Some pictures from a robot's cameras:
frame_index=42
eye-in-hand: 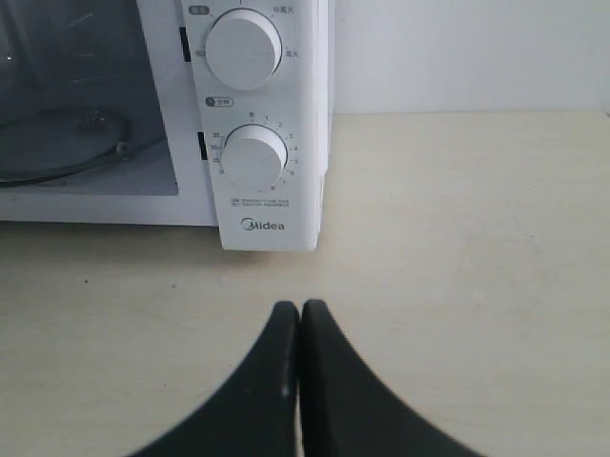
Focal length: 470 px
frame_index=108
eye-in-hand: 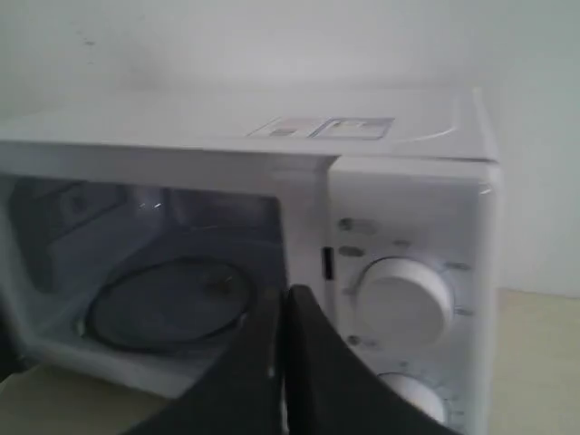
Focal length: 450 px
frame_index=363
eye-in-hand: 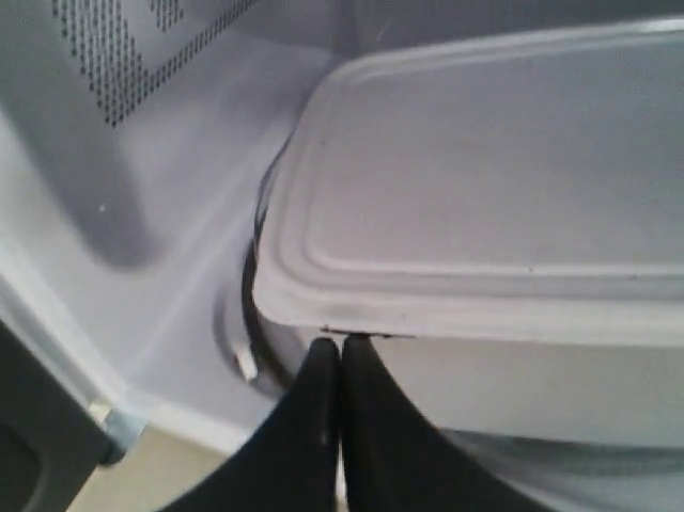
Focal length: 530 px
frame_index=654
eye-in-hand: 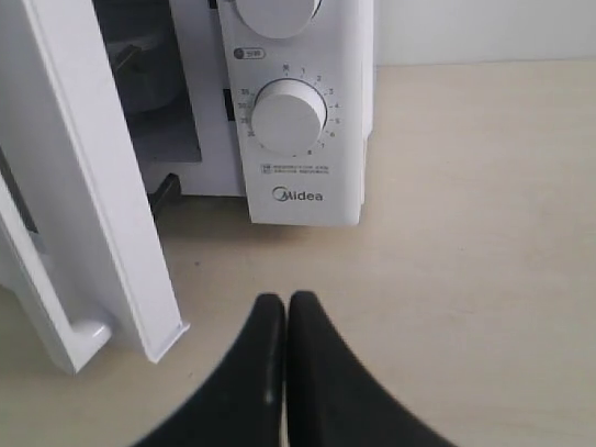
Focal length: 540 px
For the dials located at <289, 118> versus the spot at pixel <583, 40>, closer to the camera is the dials located at <289, 118>.
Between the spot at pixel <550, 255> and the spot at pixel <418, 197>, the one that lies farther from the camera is the spot at pixel <418, 197>.
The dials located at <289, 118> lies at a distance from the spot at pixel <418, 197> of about 160 millimetres.
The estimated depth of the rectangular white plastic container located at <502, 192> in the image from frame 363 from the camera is 151 millimetres.
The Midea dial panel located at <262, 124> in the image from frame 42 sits 327 millimetres from the camera.
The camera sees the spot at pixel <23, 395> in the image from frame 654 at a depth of 323 millimetres.
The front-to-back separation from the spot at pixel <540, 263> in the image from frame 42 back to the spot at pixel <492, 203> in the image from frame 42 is 75 millimetres.
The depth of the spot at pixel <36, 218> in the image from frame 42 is 449 millimetres.
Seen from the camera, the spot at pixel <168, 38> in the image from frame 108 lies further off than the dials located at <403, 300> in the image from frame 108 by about 363 millimetres.
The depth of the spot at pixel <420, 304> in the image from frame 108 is 219 millimetres.
